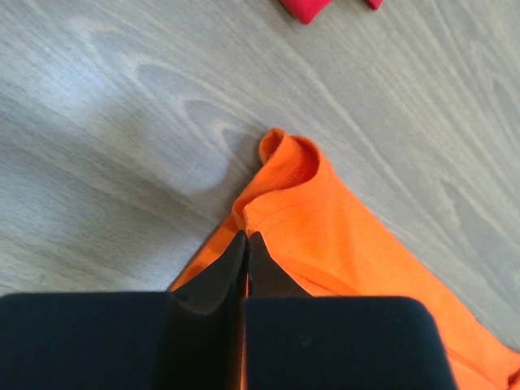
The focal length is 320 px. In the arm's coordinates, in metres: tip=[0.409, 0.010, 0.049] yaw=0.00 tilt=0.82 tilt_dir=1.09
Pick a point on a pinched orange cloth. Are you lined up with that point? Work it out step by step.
Pinched orange cloth: at (322, 236)
Where the gripper would land if it went straight down: (225, 223)
Error right in the image ≈ 0.062 m
Error up in the image ≈ -0.014 m
Image right, in the arm's axes = (cos(yaw), sin(yaw)) = (cos(0.00), sin(0.00)) = (1.000, 0.000)
Image up, in the arm's axes = (-sin(yaw), cos(yaw)) = (0.000, 1.000)
Move = error right * image right + error up * image up = 0.062 * (1.000, 0.000) + (-0.014) * (0.000, 1.000) = (0.062, -0.014) m
New position = tip + move = (0.409, 0.010) + (0.062, -0.014) = (0.471, -0.004) m
Length of the move = sqrt(0.062^2 + (-0.014)^2) = 0.064 m
Lined up (within 0.02 m)? 0.064 >= 0.02, so no
